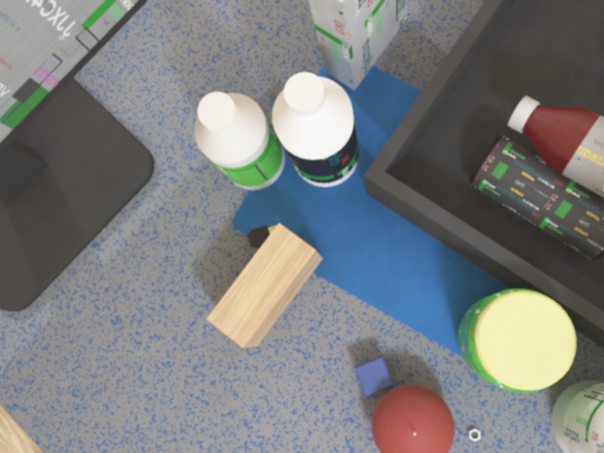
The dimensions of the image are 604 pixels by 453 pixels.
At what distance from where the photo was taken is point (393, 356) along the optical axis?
0.61m

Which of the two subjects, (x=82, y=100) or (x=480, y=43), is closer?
(x=480, y=43)

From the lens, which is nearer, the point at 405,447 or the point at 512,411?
the point at 405,447

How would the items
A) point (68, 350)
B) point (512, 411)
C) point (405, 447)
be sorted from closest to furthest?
point (405, 447) < point (512, 411) < point (68, 350)

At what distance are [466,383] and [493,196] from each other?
17.4 centimetres

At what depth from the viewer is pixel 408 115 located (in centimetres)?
56.5

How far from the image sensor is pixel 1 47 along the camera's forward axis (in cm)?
50.2

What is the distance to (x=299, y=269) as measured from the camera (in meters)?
0.57

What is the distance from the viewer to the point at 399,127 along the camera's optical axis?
1.851 ft

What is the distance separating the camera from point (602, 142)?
0.52m

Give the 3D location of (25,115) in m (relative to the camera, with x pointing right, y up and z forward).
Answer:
(-0.246, 0.099, 0.579)

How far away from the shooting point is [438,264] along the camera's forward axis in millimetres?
614

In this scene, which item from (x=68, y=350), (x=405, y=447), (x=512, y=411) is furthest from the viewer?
(x=68, y=350)

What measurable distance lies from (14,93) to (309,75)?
0.26 metres

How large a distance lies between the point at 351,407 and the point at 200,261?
0.669 feet

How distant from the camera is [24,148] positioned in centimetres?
64.5

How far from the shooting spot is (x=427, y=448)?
52.8 cm

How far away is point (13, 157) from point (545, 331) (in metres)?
0.50

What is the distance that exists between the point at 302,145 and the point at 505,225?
0.726 feet

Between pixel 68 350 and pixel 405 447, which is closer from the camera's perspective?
pixel 405 447

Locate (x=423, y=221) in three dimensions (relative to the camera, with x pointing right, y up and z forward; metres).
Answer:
(0.109, 0.005, 0.578)

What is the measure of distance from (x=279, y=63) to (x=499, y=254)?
0.986 ft

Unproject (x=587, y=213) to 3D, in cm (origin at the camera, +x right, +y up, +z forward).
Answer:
(24.5, 1.1, 54.9)
